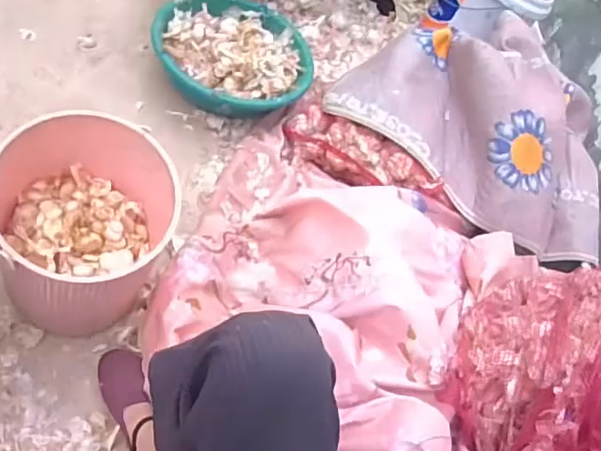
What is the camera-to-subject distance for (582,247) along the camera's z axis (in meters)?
1.02

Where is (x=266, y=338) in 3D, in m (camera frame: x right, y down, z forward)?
(-0.022, 0.077, 0.379)

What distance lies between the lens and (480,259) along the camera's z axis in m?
0.91

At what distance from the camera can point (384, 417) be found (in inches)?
26.64

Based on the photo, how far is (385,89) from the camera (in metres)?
1.04

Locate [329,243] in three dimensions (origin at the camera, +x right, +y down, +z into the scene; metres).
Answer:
(0.047, 0.028, 0.895)

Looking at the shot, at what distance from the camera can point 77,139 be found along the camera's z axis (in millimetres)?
768

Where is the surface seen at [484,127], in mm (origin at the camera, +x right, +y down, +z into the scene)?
(351, -175, 1006)

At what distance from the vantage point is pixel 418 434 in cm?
64.7

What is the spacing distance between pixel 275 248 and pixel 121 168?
0.956 ft

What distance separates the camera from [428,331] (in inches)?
30.40

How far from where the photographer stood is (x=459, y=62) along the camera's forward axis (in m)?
1.03

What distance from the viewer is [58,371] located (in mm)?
737

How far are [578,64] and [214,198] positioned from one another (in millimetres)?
1215
